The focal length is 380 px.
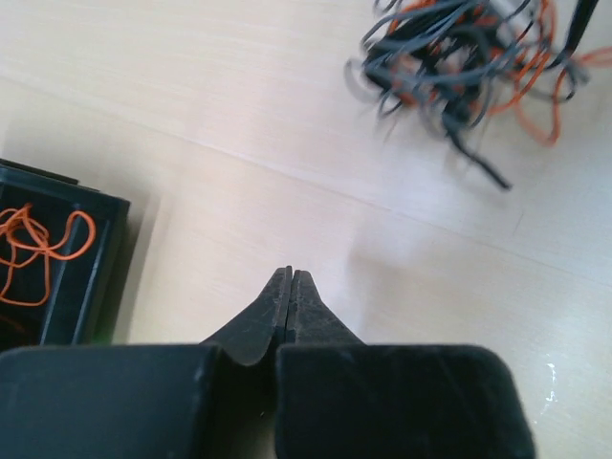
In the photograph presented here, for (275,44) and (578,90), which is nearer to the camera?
(578,90)

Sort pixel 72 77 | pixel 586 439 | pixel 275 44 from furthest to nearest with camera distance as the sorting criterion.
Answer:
pixel 72 77 → pixel 275 44 → pixel 586 439

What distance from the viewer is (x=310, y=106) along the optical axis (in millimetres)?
223

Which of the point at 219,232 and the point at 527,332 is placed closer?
the point at 527,332

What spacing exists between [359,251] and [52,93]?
28.7 cm

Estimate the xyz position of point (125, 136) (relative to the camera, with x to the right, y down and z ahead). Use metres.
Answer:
(-0.135, -0.073, 0.273)

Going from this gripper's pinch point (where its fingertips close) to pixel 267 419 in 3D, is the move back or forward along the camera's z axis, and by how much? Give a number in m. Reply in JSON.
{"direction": "back", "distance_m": 0.089}

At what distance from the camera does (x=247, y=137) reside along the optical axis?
23.7cm

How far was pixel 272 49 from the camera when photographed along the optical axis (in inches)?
9.20

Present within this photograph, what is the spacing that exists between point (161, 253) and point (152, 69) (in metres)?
0.133

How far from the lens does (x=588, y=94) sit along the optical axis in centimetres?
17.3

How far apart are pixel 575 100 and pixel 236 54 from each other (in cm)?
19.4

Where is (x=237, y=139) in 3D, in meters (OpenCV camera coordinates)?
(-0.045, -0.061, 0.239)

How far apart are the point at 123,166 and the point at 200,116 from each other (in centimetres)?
7.3

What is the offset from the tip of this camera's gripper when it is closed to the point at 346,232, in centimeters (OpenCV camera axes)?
(2.7, -1.7, 6.2)

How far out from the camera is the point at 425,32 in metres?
0.178

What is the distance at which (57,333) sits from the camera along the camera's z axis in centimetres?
22.5

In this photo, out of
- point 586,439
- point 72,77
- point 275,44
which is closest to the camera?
point 586,439

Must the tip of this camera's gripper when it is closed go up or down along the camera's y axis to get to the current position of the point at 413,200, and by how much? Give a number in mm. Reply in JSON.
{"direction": "up", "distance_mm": 35}

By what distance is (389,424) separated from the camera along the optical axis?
0.030 metres

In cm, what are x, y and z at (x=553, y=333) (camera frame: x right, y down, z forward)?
(11.5, 4.6, 17.4)

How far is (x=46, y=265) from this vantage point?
0.274 metres

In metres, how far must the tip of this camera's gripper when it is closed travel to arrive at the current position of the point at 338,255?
0.067

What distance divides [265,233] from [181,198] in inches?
2.70

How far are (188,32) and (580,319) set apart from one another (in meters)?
0.289

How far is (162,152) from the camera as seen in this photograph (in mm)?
261

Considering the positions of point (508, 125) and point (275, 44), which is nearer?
point (508, 125)
